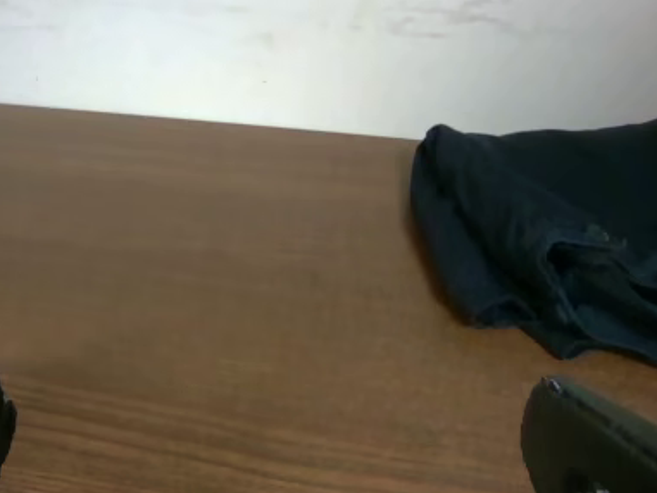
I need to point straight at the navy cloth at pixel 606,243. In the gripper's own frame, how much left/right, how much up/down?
Aligning the claw with the navy cloth at pixel 606,243 in the end effector's frame takes 21.5 centimetres to the right and 10.3 centimetres down.

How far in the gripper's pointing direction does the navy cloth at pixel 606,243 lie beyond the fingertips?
The approach depth from the fingertips to the navy cloth at pixel 606,243 is about 23.9 centimetres.

